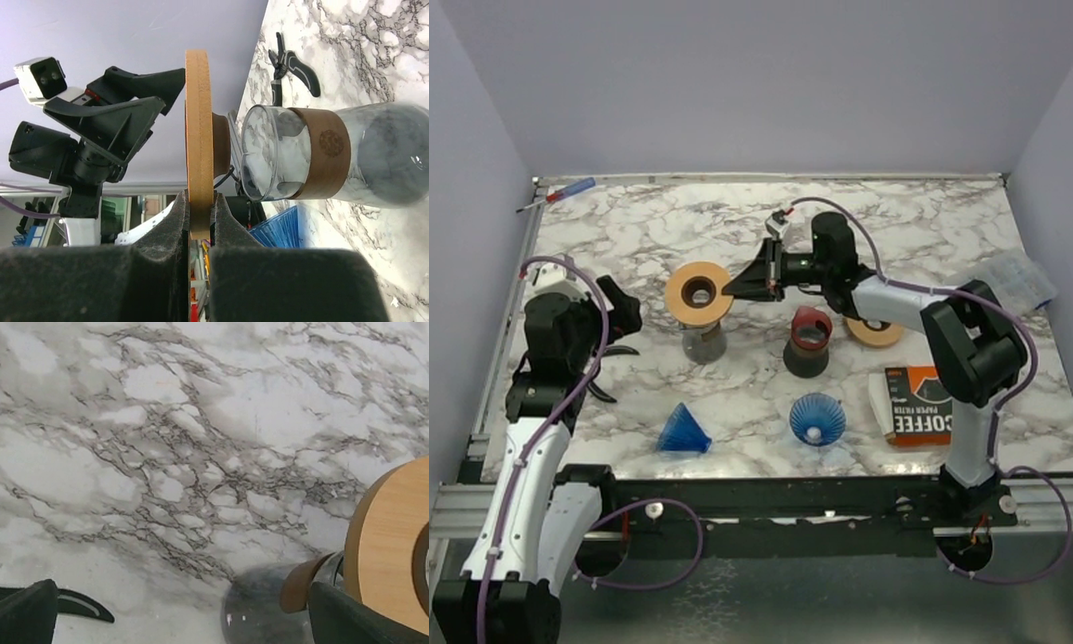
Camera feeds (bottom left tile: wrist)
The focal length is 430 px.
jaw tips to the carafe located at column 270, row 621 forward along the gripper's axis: 96 millimetres.
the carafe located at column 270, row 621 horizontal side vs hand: Right.
